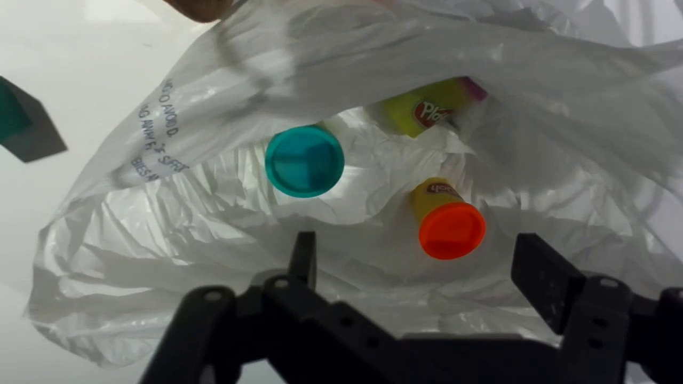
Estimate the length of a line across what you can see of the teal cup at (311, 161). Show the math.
Real size ≈ 5.0 cm
Edges: (265, 169), (344, 156)
Size in pixels = sqrt((344 - 265)^2 + (169 - 156)^2) = 80 px
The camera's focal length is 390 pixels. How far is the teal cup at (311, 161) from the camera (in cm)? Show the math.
Depth = focal length * real size / size in pixels = 390 * 5.0 / 80 = 24.4 cm
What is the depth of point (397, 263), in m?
0.37
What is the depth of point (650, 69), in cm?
14.4
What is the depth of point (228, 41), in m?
0.19
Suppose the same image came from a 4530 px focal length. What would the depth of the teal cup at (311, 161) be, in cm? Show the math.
Depth = focal length * real size / size in pixels = 4530 * 5.0 / 80 = 283.1 cm
